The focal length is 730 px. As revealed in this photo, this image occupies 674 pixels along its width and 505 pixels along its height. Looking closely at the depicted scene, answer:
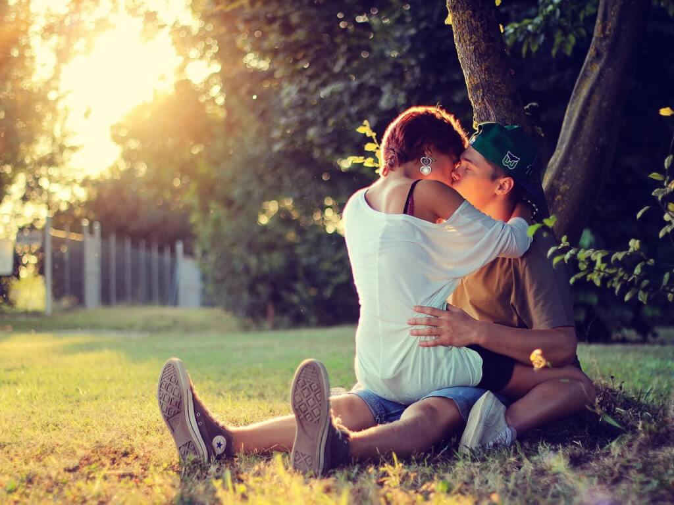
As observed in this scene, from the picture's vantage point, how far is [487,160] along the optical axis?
11.5ft

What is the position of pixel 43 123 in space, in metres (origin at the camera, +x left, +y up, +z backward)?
(6.64, 2.92, -16.47)

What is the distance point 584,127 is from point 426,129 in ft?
5.33

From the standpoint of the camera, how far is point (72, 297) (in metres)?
19.1

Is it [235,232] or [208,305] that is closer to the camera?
[235,232]

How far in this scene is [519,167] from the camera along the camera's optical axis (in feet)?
11.6

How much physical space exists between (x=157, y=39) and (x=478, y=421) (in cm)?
596

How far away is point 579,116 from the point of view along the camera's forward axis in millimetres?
4438

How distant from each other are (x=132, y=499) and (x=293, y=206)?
485 inches

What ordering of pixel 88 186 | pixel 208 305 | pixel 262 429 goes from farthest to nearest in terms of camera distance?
pixel 88 186
pixel 208 305
pixel 262 429

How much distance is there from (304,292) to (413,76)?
742 centimetres

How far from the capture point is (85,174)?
26516mm

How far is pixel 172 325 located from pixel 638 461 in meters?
14.5

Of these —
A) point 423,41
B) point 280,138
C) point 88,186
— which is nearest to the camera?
point 423,41

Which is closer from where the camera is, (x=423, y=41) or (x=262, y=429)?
(x=262, y=429)

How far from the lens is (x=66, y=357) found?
7.77 m

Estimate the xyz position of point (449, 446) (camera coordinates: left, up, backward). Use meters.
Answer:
(-0.50, -0.85, -3.21)

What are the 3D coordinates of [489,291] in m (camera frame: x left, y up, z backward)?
(-0.76, -0.19, -3.62)

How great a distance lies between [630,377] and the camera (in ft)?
18.4

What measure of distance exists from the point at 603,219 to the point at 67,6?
7211mm

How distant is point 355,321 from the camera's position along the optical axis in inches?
640

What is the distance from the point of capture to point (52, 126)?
17.5 meters

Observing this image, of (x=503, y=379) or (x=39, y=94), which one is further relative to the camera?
(x=39, y=94)
